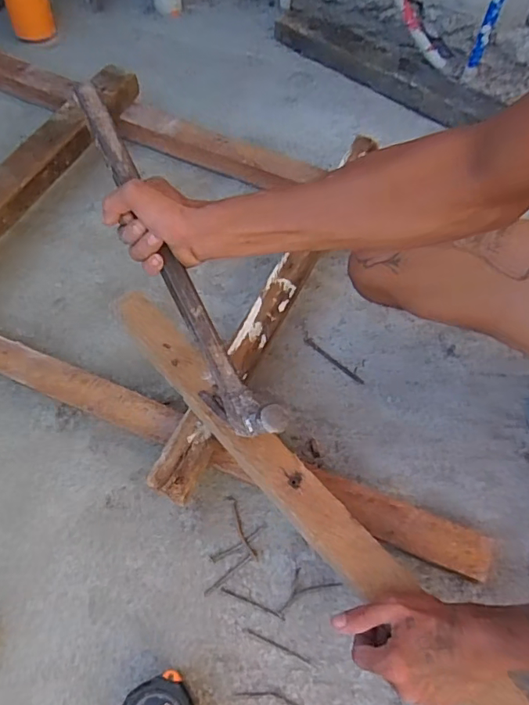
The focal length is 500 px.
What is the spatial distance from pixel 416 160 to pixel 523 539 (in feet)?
1.529

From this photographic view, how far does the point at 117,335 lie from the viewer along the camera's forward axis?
70.9 cm

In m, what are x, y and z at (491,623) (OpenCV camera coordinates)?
(0.181, 0.220, 0.403)

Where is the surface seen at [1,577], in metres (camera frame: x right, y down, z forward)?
(-0.308, 0.266, 0.550)

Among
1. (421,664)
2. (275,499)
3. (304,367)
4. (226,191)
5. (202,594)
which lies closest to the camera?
(421,664)

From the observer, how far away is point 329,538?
0.483m

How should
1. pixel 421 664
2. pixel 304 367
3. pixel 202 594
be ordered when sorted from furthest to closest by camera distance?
1. pixel 304 367
2. pixel 202 594
3. pixel 421 664

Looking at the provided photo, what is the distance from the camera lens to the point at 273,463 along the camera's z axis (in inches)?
20.31

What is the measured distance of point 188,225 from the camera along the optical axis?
436 mm

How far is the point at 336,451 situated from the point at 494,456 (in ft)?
0.654

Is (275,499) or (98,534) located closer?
(275,499)

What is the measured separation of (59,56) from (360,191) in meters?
0.897

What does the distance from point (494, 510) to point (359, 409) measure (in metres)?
0.198

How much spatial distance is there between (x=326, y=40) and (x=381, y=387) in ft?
2.399

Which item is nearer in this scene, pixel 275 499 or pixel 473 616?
pixel 473 616

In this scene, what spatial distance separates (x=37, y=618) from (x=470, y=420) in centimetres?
58.0

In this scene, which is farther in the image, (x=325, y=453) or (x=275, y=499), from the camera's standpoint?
(x=325, y=453)

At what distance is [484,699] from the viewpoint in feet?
1.417

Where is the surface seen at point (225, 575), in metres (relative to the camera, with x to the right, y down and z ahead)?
(-0.047, 0.261, 0.562)

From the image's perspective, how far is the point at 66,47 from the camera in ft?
3.343

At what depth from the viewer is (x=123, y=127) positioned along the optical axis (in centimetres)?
89.5

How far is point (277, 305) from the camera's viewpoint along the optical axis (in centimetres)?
65.3

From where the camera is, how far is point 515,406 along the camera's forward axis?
26.79 inches
